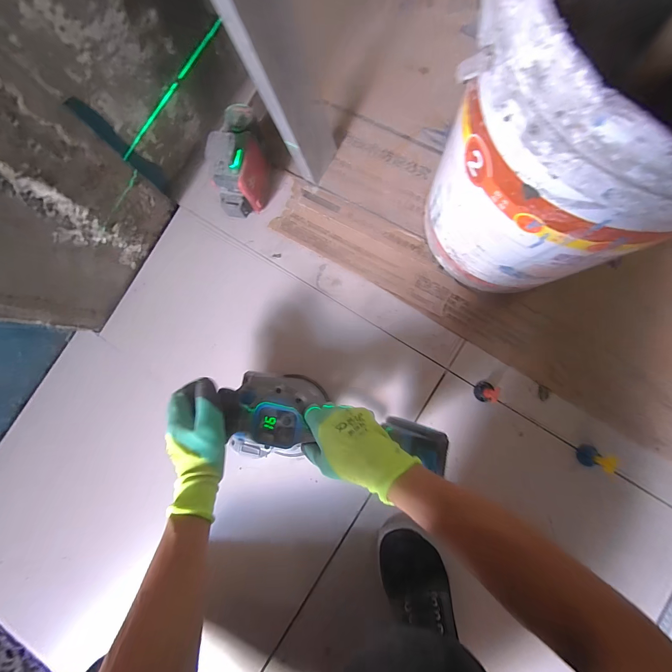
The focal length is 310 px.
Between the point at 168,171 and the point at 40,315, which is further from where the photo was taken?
the point at 168,171

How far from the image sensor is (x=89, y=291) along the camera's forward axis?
0.52m

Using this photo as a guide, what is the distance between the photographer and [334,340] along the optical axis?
0.55 metres

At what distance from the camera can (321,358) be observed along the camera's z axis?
1.798 ft

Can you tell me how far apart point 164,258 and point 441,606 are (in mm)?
721

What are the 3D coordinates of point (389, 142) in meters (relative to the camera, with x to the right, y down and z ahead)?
(0.096, -0.351, 0.559)

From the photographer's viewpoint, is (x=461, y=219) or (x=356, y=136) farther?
(x=356, y=136)

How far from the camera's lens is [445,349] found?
0.53 meters

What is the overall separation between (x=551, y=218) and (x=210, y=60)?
572 mm

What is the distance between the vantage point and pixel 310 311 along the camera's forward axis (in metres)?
0.56

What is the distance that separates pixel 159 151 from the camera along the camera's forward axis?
1.727 feet

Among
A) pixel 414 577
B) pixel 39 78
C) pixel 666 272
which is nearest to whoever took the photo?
pixel 39 78

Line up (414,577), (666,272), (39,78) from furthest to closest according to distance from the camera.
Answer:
(666,272)
(414,577)
(39,78)

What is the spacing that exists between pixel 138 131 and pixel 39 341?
1.284 feet

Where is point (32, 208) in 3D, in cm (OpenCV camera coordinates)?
(-37.5, -15.7, 38.1)

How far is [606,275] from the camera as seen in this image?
518 millimetres

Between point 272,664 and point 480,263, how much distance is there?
27.72 inches

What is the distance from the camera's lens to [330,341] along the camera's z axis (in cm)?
55.1

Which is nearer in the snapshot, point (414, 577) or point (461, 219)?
point (461, 219)

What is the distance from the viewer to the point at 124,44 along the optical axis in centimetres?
39.9

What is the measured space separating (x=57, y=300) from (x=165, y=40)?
412mm

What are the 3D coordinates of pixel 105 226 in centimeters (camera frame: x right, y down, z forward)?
(-35.6, -16.8, 47.7)

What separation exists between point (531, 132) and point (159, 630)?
50.3cm
